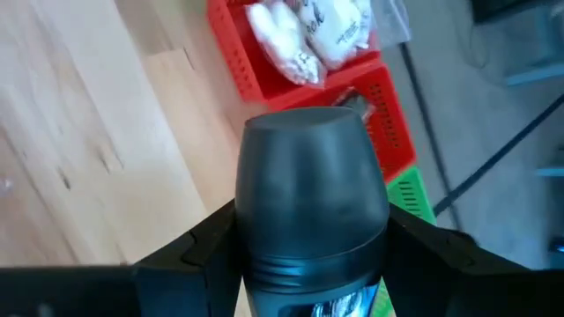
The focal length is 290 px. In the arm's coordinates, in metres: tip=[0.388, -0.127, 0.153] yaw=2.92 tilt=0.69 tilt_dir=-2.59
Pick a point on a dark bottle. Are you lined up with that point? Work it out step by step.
Dark bottle: at (310, 189)
Spot straight below the gripper: (198, 197)
Gap right in the image ~ -0.022 m, ignoring height (the point only appears right of the landing spot because of the viewpoint)
Gap up in the image ~ 0.006 m
Image right, in the arm's axes = (cos(yaw), sin(yaw)) = (cos(2.92), sin(2.92)) = (-0.976, 0.220)
Image up, in the arm's axes = (-sin(yaw), cos(yaw)) = (-0.220, -0.976)
Move = gap right * image right + gap up * image up = -0.022 * (-0.976, 0.220) + 0.006 * (-0.220, -0.976) = (0.020, -0.011) m
Goal = tip + move = (0.388, -0.127) + (0.020, -0.011) = (0.408, -0.138) m
Distance to move = sqrt(0.020**2 + (-0.011)**2) = 0.023 m
Lined up (within 0.02 m)? 0.023 >= 0.02, so no
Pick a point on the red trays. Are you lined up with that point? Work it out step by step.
Red trays: at (352, 97)
Spot straight below the gripper: (198, 197)
Gap right in the image ~ 0.155 m
Gap up in the image ~ 0.107 m
Image right, in the arm's axes = (cos(yaw), sin(yaw)) = (cos(2.92), sin(2.92)) = (-0.976, 0.220)
Image up, in the arm's axes = (-sin(yaw), cos(yaw)) = (-0.220, -0.976)
Move = gap right * image right + gap up * image up = 0.155 * (-0.976, 0.220) + 0.107 * (-0.220, -0.976) = (-0.175, -0.070) m
Goal = tip + move = (0.388, -0.127) + (-0.175, -0.070) = (0.213, -0.197) m
Distance to move = sqrt((-0.175)**2 + (-0.070)**2) = 0.188 m
Lined up (within 0.02 m)? 0.188 >= 0.02, so no
